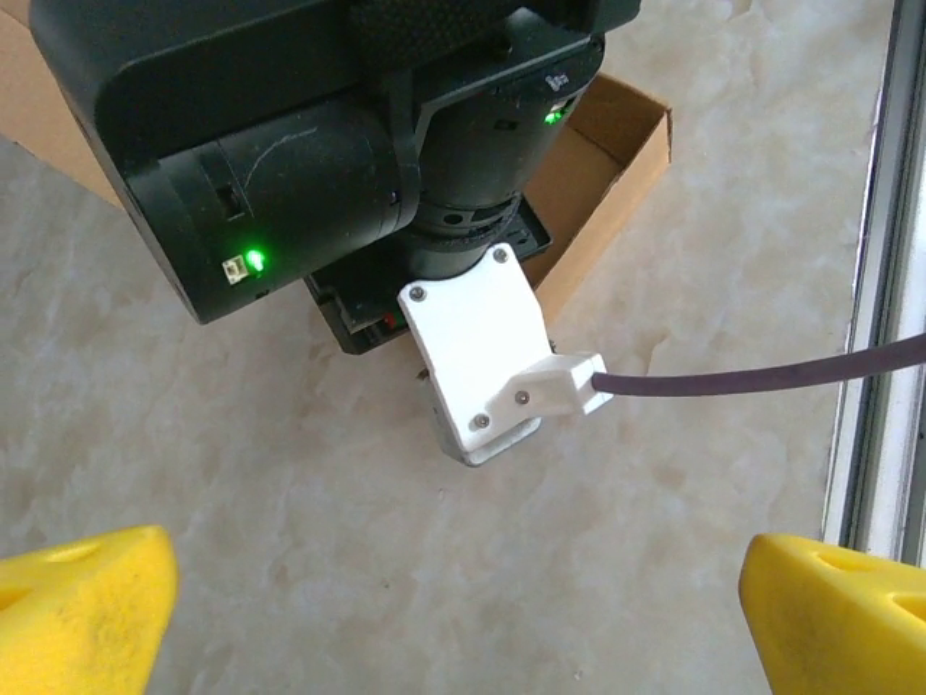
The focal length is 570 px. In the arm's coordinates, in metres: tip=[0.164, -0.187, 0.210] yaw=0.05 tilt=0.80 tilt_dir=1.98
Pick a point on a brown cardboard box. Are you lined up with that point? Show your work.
Brown cardboard box: at (612, 152)
Going straight down, the gripper lands at: (595, 532)
Error right in the picture ≈ 0.022 m
Error up in the picture ≈ 0.200 m
Picture right, in the arm's axes = (cos(yaw), sin(yaw)) = (cos(0.05), sin(0.05)) = (0.999, 0.050)
Picture up, in the arm's axes = (-sin(yaw), cos(yaw)) = (-0.050, 0.999)
Move = error right × picture right + error up × picture up = 0.022 × (0.999, 0.050) + 0.200 × (-0.050, 0.999) = (0.012, 0.201) m
Goal = tip + move = (0.164, -0.187) + (0.012, 0.201) = (0.176, 0.014) m
Length of the move = √(0.012² + 0.201²) = 0.201 m
Lined up (within 0.02 m)? 0.201 ≥ 0.02, so no
